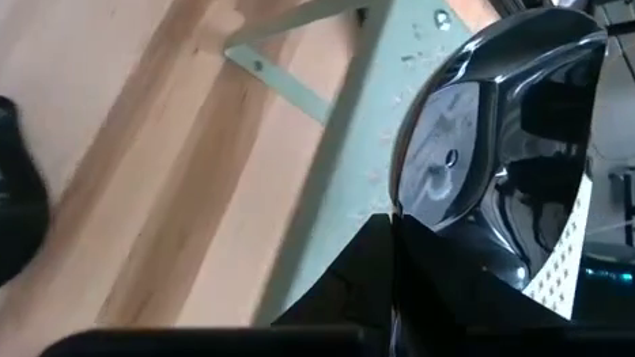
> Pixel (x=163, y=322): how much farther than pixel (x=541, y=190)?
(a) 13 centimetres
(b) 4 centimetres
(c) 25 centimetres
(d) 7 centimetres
a
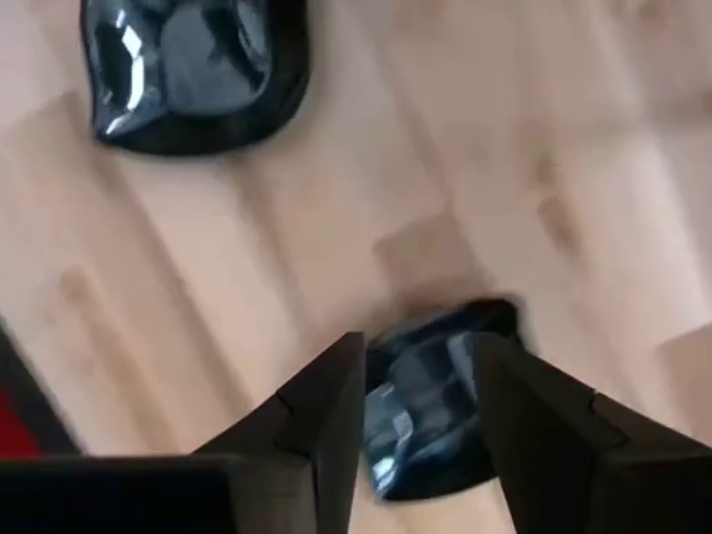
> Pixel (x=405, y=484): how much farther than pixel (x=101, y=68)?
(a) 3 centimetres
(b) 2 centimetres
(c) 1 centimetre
a
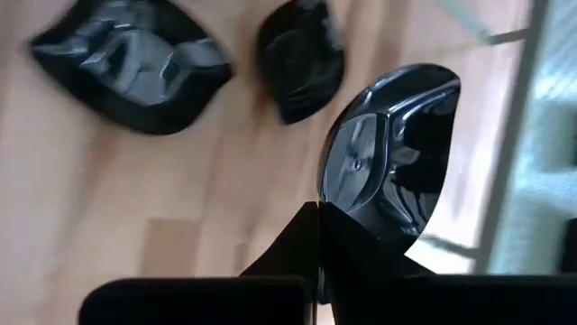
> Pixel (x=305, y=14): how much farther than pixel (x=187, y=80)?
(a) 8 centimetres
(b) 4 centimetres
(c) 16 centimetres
b
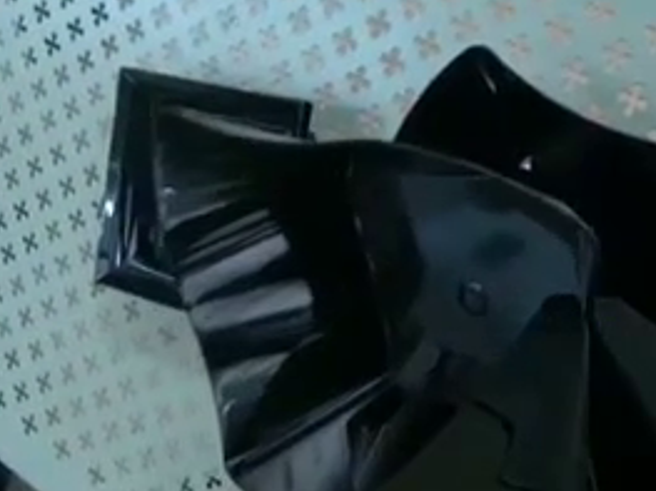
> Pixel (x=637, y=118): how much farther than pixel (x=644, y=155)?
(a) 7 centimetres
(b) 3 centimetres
b
